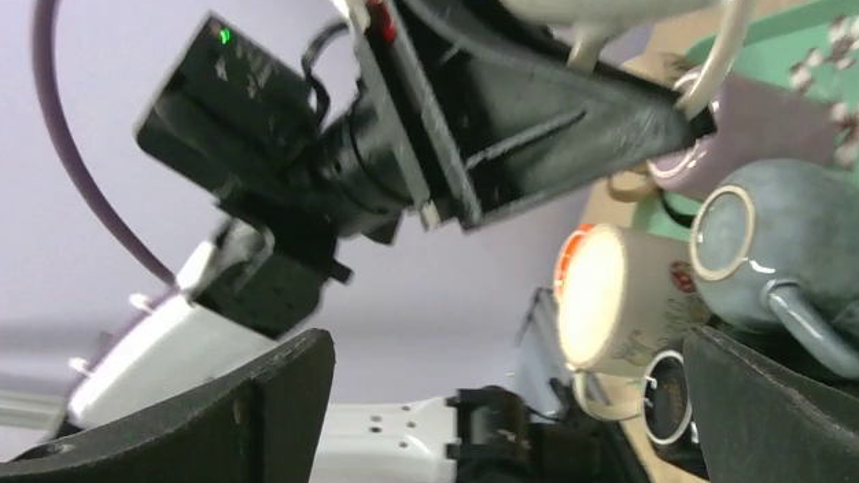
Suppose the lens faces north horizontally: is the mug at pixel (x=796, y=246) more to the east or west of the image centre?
east
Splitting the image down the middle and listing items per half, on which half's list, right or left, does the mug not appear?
left
